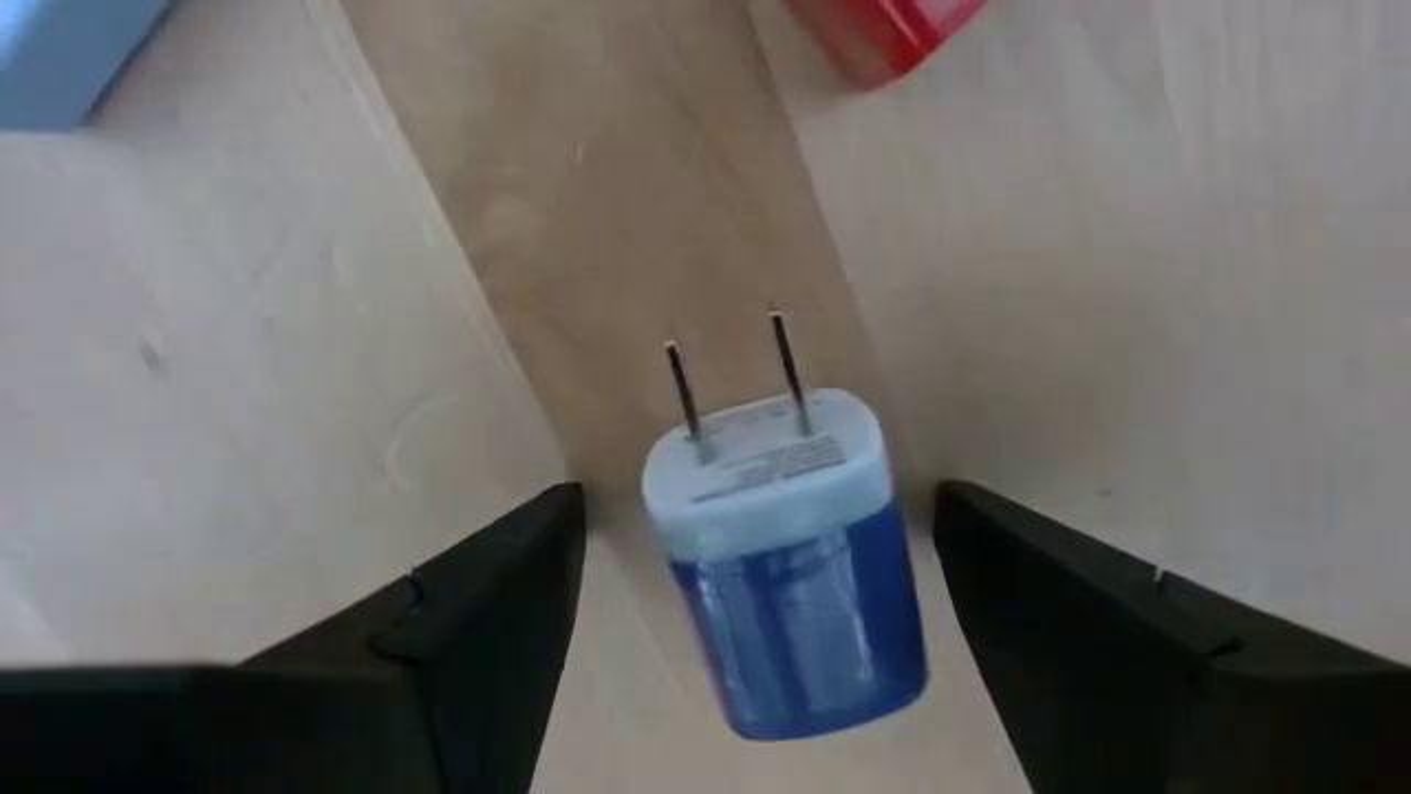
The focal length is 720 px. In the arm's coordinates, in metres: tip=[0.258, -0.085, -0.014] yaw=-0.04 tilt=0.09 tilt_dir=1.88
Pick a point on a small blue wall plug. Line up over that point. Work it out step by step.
Small blue wall plug: pixel (788, 561)
Spot straight below the gripper: (772, 515)
Error right in the picture ≈ 0.001 m
Error up in the picture ≈ 0.007 m, after correcting for the viewing angle (in raw pixels, the point is below the landing spot)
Picture right, in the arm's axes = (cos(yaw), sin(yaw)) = (cos(-0.04), sin(-0.04)) = (0.999, -0.040)
Picture up, in the arm's axes = (-sin(yaw), cos(yaw)) = (0.040, 0.999)
Move = error right · picture right + error up · picture up = 0.001 · (0.999, -0.040) + 0.007 · (0.040, 0.999) = (0.001, 0.007) m
Goal = tip + move = (0.258, -0.085) + (0.001, 0.007) = (0.259, -0.078) m
Distance to move = √(0.001² + 0.007²) = 0.007 m
Lined up before the move (within 0.02 m)? 0.007 < 0.02, so yes
